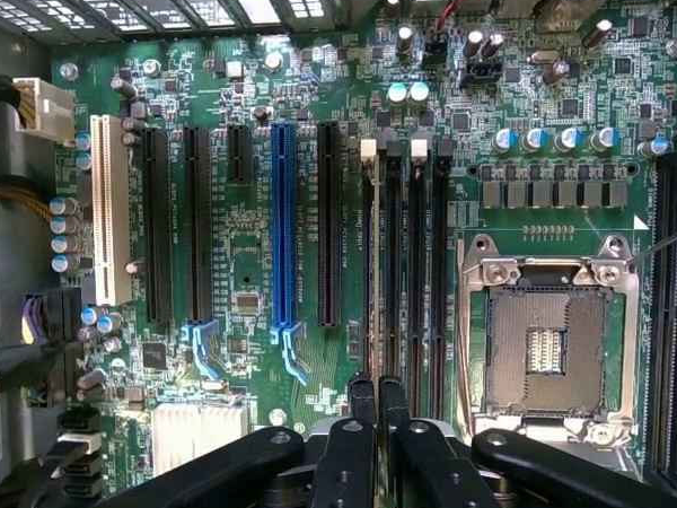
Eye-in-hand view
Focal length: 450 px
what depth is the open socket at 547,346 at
196 mm.
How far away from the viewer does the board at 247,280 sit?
208 mm.
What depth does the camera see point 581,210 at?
192 mm.
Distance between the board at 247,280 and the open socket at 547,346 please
139 mm.
